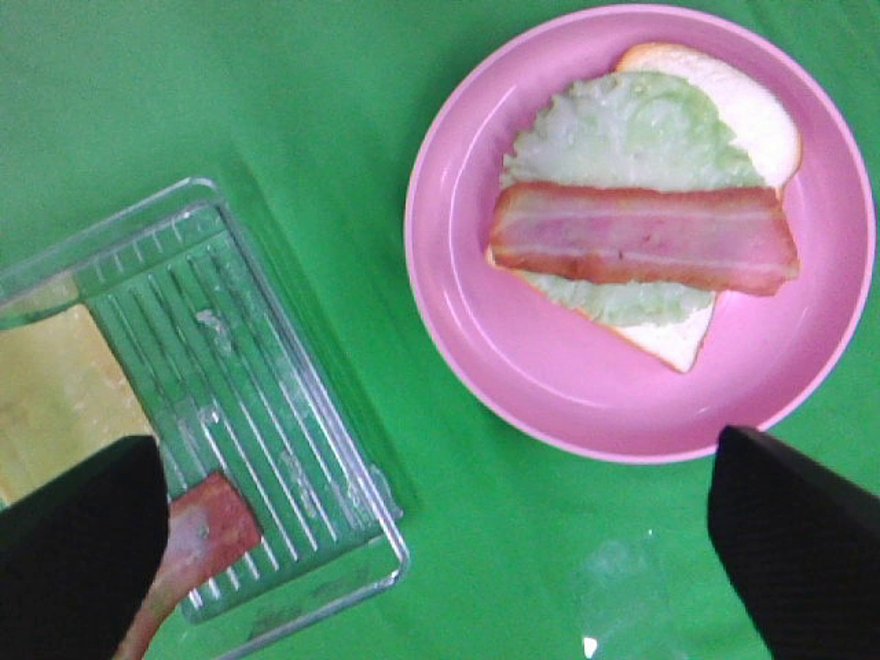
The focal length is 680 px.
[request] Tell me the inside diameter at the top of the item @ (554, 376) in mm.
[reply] 199 millimetres
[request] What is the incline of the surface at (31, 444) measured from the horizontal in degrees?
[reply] 76°
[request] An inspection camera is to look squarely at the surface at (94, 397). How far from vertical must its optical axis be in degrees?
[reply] 34°
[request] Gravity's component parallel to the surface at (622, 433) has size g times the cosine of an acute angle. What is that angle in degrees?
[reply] 31°
